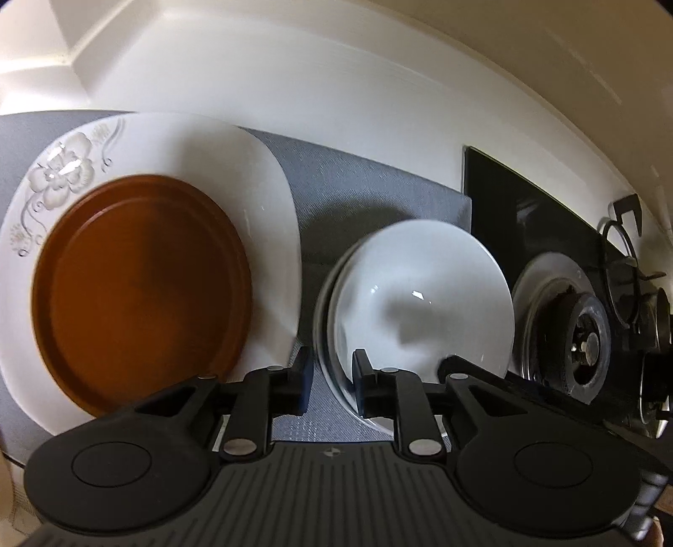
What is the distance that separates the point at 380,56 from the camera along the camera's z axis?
26.2cm

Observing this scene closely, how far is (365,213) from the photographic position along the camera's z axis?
0.222 m

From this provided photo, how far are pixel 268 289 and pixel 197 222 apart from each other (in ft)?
0.199

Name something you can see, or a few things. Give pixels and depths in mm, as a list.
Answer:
- flowered white plate (76, 168): 146 mm
- grey mat (361, 189): 223 mm
- brown plate (139, 290): 165 mm

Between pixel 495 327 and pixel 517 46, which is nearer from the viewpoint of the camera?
pixel 495 327

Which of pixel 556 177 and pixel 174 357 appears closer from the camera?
pixel 174 357

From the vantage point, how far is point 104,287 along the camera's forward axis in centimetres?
15.8

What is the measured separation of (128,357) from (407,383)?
16.0cm

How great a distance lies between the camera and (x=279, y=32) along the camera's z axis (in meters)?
0.239

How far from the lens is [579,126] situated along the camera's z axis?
0.272 meters

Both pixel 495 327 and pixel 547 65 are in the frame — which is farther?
pixel 547 65

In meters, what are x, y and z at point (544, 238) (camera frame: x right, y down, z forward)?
(0.218, -0.045, 0.281)

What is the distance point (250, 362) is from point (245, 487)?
12.2cm

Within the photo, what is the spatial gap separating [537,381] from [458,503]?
0.851ft

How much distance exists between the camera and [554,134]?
29.0cm

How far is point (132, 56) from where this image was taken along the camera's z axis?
0.637 feet

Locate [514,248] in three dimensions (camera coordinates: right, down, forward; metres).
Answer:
(0.166, -0.031, 0.264)

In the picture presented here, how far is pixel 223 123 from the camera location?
167 millimetres
